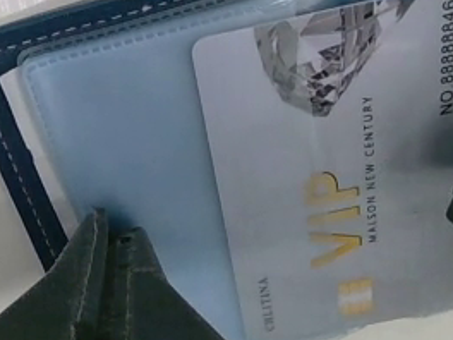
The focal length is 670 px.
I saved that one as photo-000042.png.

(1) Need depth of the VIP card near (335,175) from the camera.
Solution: around 0.147 metres
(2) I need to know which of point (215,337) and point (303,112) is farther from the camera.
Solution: point (303,112)
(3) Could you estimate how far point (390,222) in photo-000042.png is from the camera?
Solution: around 0.157 metres
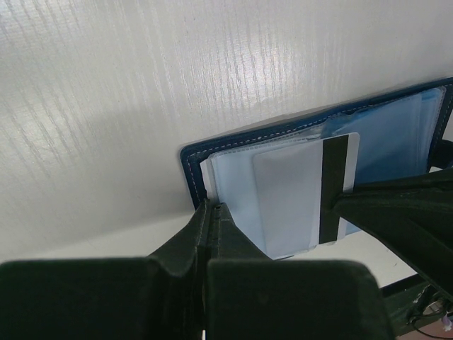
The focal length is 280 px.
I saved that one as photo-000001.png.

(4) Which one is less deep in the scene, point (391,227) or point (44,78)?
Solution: point (44,78)
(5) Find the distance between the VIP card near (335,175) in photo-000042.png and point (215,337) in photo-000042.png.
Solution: around 0.067 metres
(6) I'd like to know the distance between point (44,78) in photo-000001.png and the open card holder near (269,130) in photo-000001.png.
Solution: around 0.094 metres
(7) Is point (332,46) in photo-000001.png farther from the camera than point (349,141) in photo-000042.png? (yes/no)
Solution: no
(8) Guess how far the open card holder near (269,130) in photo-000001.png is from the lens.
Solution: around 0.134 metres
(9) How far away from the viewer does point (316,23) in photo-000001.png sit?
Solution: around 0.114 metres
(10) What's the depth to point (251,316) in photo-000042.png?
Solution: around 0.165 metres
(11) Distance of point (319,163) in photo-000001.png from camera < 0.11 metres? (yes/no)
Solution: no
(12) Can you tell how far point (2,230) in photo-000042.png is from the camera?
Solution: around 0.145 metres
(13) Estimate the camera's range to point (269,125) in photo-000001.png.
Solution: around 0.134 metres
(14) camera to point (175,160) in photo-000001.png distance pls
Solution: around 0.130 metres
